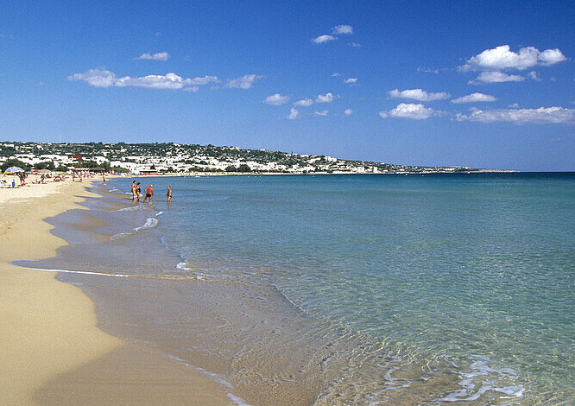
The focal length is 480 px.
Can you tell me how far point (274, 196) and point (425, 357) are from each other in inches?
1782

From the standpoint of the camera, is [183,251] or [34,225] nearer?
[183,251]

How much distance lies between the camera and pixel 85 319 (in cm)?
823

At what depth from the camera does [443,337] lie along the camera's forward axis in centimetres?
821

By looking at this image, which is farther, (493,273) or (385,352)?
(493,273)

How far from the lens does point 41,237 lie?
17.6 metres

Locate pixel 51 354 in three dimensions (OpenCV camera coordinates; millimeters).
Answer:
(-3180, 2030, 6461)

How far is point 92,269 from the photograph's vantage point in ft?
42.4

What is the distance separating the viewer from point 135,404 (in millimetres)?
5221

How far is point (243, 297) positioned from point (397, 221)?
18.1 meters

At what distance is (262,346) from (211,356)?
87 centimetres

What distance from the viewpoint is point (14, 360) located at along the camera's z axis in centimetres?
603

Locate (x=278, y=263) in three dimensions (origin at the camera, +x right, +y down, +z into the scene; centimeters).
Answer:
(-30, 180, 1448)

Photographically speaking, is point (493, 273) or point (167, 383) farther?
point (493, 273)

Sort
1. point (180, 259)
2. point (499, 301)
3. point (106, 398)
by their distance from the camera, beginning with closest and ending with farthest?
point (106, 398) → point (499, 301) → point (180, 259)

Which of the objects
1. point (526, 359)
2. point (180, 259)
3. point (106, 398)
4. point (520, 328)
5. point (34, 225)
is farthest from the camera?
point (34, 225)

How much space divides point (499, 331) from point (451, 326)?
30.1 inches

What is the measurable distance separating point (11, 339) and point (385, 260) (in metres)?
10.8

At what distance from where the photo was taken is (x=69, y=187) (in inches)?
2263

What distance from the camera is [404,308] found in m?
9.83

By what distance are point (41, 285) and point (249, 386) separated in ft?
20.6

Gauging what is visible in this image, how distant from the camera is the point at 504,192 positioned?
64.1 m

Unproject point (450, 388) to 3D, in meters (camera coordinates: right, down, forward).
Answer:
(2.04, 2.33, 6.32)
